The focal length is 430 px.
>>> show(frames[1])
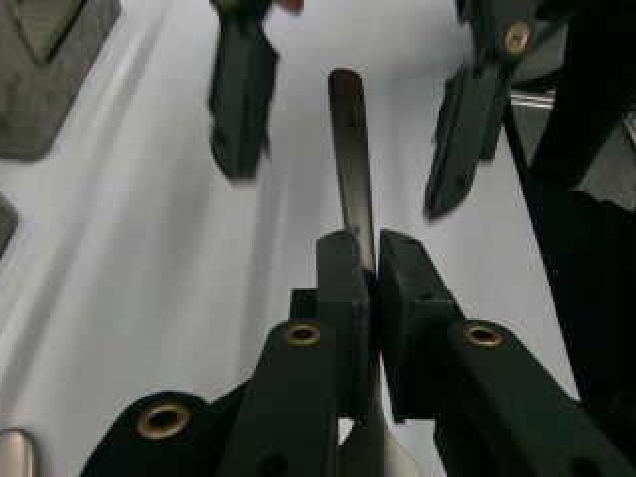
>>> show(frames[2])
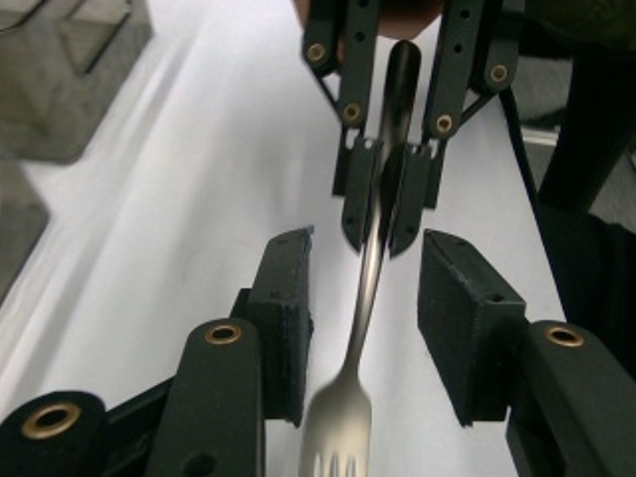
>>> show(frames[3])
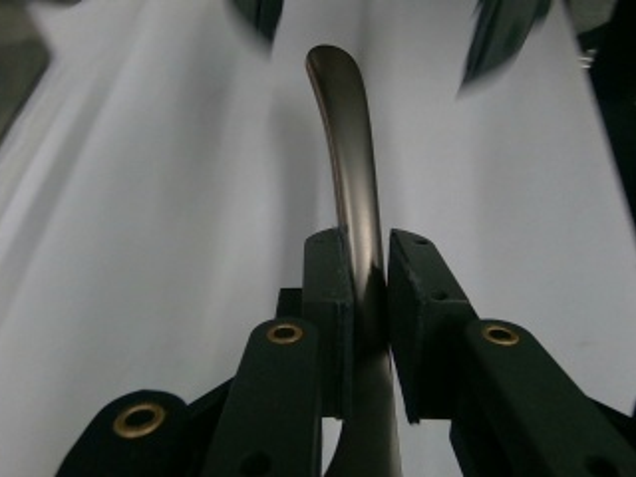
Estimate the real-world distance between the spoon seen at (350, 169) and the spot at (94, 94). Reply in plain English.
The segment joining the spoon seen at (350, 169) and the spot at (94, 94) has a length of 14.5cm.
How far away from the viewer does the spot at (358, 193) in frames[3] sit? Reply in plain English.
The distance between the lens and the spot at (358, 193) in frames[3] is 10.6cm.
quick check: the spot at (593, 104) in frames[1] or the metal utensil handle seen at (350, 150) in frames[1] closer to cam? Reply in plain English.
When the spot at (593, 104) in frames[1] and the metal utensil handle seen at (350, 150) in frames[1] are compared by distance to the camera, the closer is the metal utensil handle seen at (350, 150) in frames[1].
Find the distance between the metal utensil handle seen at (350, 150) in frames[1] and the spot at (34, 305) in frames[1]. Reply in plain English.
From the metal utensil handle seen at (350, 150) in frames[1] to the spot at (34, 305) in frames[1] it is 16.2cm.
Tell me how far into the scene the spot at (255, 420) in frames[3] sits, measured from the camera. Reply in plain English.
The camera sees the spot at (255, 420) in frames[3] at a depth of 5.1cm.
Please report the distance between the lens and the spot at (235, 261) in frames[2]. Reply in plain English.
The spot at (235, 261) in frames[2] lies at roughly 21.6cm from the camera.
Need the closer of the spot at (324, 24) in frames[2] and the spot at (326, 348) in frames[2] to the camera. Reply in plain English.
For the spot at (324, 24) in frames[2] versus the spot at (326, 348) in frames[2], closer to the camera is the spot at (324, 24) in frames[2].
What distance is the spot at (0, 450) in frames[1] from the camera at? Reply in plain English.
From the lens, the spot at (0, 450) in frames[1] is about 15.6cm away.
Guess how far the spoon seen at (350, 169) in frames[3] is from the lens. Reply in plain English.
Looking through the camera, the spoon seen at (350, 169) in frames[3] is about 11.1cm away.
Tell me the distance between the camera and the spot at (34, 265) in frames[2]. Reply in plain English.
The estimated depth of the spot at (34, 265) in frames[2] from the camera is 20.7cm.
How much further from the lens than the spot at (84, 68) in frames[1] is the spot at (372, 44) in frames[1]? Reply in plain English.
The spot at (372, 44) in frames[1] is farther from the camera than the spot at (84, 68) in frames[1] by 4.2cm.
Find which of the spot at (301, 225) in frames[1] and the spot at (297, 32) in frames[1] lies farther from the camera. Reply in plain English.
Comparing the spot at (301, 225) in frames[1] with the spot at (297, 32) in frames[1], the object at greater depth is the spot at (297, 32) in frames[1].
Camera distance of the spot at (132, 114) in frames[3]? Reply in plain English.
The spot at (132, 114) in frames[3] appears at a camera distance of 19.0cm.
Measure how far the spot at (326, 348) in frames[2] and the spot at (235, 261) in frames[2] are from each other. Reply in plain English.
A straight line from the spot at (326, 348) in frames[2] to the spot at (235, 261) in frames[2] would be 6.3cm long.
